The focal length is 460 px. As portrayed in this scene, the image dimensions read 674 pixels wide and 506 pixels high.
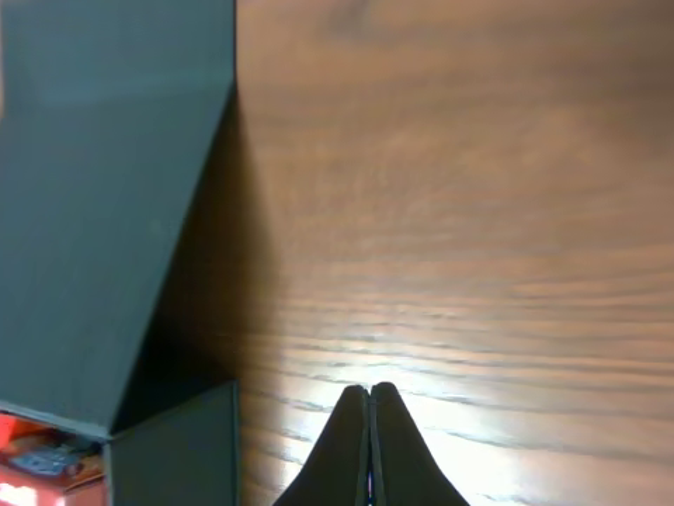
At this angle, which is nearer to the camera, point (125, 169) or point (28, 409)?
point (28, 409)

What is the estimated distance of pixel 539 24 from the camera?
0.179 meters

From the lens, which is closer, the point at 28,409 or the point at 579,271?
the point at 579,271

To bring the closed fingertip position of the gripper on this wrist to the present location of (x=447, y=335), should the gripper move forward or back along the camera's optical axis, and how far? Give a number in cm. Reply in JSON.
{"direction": "forward", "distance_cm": 10.8}

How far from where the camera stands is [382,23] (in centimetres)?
20.8

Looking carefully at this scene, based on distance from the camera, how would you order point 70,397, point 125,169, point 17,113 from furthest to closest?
1. point 17,113
2. point 125,169
3. point 70,397

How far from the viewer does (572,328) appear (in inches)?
7.10

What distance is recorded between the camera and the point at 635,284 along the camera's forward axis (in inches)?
6.67

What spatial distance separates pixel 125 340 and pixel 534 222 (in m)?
0.182

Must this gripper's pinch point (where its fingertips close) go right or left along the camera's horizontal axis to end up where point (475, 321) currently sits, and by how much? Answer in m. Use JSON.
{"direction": "right", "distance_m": 0.056}

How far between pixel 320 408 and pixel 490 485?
0.088m

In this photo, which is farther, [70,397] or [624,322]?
[70,397]

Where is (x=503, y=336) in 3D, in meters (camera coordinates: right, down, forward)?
(0.072, 0.036, 0.193)

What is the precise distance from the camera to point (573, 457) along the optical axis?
18.3 centimetres

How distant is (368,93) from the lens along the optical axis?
213 millimetres

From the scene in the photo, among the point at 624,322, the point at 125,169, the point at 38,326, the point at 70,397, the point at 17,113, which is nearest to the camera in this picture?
the point at 624,322

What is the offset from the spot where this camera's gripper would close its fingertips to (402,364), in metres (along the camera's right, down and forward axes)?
(0.026, 0.018, 0.119)

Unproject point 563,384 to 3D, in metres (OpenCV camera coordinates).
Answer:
(0.094, 0.054, 0.183)

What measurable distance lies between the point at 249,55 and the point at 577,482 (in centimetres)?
25.4

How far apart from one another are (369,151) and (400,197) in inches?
1.06

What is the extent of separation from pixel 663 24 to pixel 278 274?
0.645 ft

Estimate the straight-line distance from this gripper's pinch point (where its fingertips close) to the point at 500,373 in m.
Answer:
0.120

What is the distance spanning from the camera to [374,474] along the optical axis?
0.062 metres

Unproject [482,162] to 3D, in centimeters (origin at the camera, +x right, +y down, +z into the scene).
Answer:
(6.3, -3.9, 19.2)

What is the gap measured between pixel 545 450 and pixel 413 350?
69mm

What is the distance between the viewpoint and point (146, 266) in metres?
0.217

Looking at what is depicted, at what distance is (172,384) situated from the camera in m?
0.241
